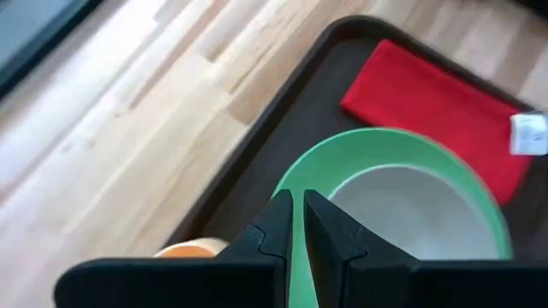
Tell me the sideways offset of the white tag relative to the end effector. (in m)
right: 0.292
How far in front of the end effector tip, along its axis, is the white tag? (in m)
0.224
